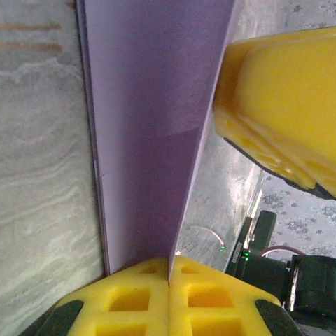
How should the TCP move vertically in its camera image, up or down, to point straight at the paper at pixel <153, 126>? up
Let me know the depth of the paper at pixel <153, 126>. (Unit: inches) 2.7 inches
